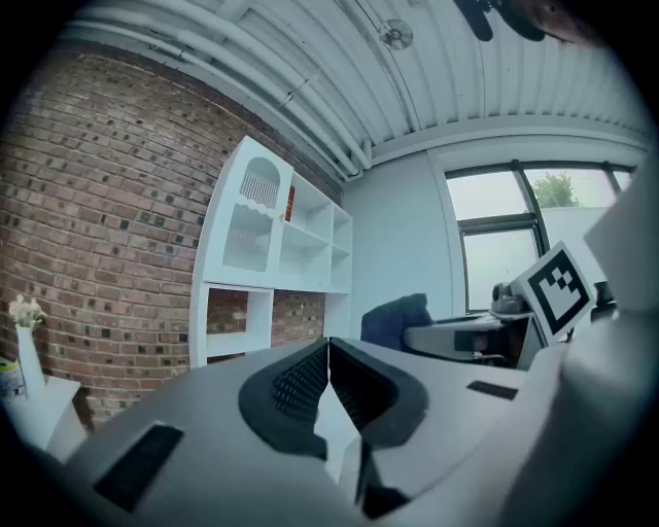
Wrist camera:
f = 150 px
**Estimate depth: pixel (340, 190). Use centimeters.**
180.5

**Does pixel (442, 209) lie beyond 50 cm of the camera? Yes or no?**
yes

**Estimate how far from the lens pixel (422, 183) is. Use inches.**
50.0

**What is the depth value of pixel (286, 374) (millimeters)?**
62

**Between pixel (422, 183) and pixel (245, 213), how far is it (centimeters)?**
153.3

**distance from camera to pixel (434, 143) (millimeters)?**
1171

